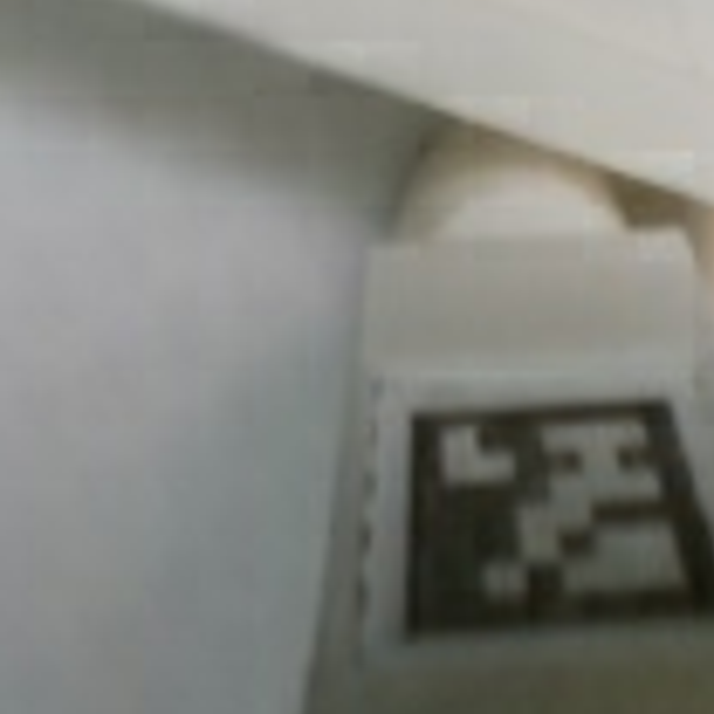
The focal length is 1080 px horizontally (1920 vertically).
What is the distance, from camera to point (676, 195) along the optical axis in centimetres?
11.0

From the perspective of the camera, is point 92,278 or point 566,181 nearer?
point 566,181

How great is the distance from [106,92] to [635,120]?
2.55 inches

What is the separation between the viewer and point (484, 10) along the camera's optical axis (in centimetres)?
10.4

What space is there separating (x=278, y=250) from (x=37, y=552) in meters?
0.040

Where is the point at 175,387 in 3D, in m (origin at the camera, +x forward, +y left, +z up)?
(0.141, 0.023, -0.002)

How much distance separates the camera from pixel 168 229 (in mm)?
137

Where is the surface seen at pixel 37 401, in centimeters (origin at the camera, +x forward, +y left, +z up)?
(14.3, 4.0, -0.3)

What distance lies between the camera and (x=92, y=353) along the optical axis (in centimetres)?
14.1

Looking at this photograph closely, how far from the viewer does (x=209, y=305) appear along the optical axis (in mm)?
139

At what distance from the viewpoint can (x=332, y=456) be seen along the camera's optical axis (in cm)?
14.1

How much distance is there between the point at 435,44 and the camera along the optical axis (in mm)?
105

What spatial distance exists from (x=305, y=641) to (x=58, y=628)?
0.106 feet

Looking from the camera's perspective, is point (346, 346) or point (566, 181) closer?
point (566, 181)

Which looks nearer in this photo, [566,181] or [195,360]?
[566,181]

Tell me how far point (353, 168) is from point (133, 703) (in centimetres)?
5.1

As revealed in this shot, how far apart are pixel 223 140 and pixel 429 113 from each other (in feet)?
0.083

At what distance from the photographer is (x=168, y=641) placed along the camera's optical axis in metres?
0.147

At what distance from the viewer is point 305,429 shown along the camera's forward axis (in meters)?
0.140

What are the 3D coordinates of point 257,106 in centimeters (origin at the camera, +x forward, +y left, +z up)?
(13.4, 1.2, 1.7)
